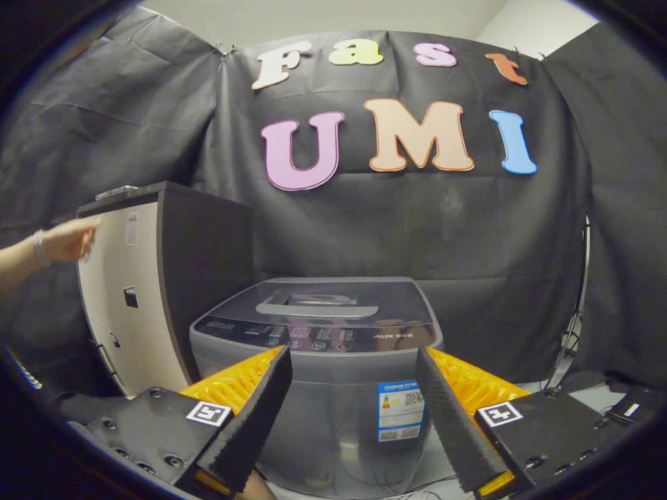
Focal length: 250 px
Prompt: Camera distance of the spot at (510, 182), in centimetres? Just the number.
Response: 65.0

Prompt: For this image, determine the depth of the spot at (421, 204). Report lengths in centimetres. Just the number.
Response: 70.7

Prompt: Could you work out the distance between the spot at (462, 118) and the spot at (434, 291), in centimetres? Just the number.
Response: 65.9

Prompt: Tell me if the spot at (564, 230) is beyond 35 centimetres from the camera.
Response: Yep.

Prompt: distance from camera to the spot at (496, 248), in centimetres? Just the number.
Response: 67.1

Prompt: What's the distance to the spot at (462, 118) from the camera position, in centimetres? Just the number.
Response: 65.4

